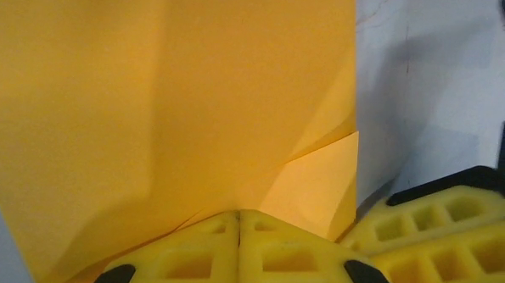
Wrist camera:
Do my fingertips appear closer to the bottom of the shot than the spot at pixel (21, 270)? no
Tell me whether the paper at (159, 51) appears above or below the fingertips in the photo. above
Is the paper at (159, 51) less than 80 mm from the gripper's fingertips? yes
